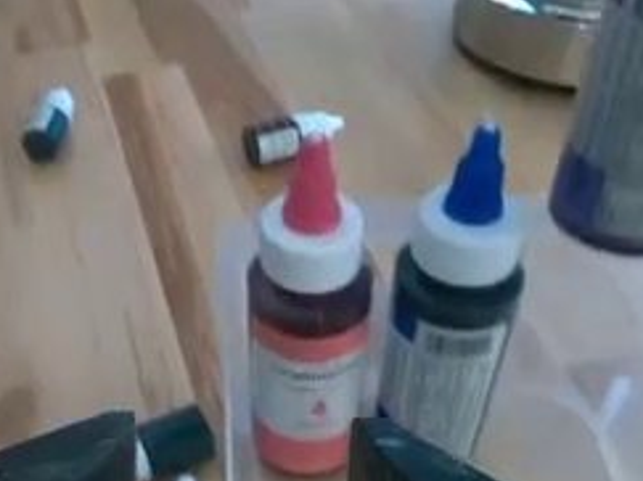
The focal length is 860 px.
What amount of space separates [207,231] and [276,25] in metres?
0.183

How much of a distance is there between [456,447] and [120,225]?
0.181 m

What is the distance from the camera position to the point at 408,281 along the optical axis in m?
0.239

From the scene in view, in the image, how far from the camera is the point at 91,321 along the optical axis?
330 millimetres

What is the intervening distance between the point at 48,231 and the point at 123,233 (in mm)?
33

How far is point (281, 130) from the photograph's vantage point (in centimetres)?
40.6

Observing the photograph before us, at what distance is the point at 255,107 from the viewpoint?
446 millimetres

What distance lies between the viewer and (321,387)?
0.864 feet

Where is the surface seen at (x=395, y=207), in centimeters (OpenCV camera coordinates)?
(3.0, -1.4, 39.1)

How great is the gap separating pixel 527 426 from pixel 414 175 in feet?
0.462

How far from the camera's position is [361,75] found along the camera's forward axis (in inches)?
18.51

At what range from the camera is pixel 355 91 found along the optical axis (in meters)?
0.459

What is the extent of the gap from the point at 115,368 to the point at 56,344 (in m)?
0.027

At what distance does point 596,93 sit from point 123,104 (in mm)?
266

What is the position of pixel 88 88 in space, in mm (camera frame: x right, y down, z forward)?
(-126, -82, 454)

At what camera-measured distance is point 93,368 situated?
312mm

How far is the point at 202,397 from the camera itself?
0.306 meters

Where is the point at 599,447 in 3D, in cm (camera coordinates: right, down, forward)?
(9.0, 7.0, 30.2)
